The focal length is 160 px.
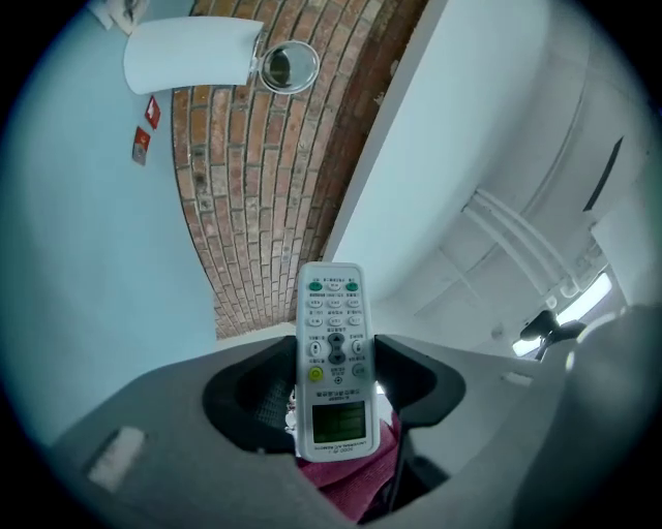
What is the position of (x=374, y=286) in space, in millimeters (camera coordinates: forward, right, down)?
(1671, 451, 297)

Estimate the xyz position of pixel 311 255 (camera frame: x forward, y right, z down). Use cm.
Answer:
(96.7, -13.8, -2.6)

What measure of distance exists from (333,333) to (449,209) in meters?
1.542

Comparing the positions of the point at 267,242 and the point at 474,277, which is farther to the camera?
the point at 474,277

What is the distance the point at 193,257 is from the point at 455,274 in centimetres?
251.7

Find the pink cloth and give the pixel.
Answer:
(345, 475)

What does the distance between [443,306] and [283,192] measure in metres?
2.509

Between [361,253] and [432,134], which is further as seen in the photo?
[361,253]

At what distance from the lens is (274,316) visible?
4.505ft

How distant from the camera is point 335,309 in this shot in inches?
3.55

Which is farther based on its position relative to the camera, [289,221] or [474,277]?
[474,277]

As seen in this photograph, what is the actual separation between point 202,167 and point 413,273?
2.430 metres

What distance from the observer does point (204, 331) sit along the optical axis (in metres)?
0.482

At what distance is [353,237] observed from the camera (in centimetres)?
80.2

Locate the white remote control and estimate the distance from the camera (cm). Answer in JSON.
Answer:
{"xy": [333, 342], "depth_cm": 8.3}

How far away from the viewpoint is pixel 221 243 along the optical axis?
60.1 centimetres

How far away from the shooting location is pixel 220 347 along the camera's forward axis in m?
1.191

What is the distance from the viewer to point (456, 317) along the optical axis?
1834 millimetres

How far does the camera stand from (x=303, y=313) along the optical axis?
88 mm
